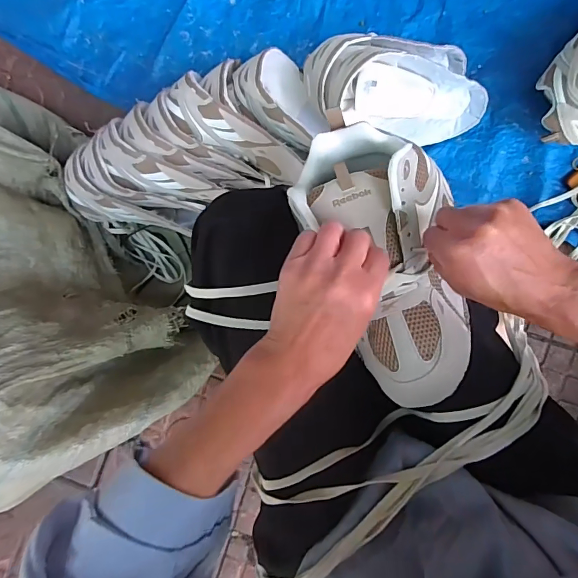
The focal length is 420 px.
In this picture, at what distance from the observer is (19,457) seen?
55.4cm

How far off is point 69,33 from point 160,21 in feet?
0.572

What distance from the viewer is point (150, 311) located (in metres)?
0.647

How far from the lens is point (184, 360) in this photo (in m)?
0.699

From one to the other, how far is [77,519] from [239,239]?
0.213m

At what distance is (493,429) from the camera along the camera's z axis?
0.337 m

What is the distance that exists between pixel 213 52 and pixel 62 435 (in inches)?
25.08

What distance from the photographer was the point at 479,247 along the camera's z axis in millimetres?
254

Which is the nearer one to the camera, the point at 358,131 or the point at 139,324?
the point at 358,131

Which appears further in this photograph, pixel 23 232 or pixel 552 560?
pixel 23 232

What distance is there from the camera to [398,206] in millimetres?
323

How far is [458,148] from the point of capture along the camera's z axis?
646 millimetres

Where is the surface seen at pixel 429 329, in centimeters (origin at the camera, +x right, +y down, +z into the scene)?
(11.6, 3.2, 33.3)

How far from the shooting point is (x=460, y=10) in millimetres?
624

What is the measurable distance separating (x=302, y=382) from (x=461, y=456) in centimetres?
16.5

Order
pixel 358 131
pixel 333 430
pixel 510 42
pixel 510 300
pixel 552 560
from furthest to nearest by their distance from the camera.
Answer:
pixel 510 42
pixel 333 430
pixel 358 131
pixel 552 560
pixel 510 300

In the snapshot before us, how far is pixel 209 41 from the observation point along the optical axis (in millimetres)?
728

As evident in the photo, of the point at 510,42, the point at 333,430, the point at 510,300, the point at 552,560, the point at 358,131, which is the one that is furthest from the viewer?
the point at 510,42

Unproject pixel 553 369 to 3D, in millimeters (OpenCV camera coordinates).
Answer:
(445, 133, 663)

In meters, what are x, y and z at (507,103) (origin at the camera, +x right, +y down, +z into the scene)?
(0.360, -0.307, 0.615)

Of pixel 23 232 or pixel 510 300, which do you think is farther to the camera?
pixel 23 232

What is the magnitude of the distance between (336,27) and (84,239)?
56.5 centimetres

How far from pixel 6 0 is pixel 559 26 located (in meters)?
0.988
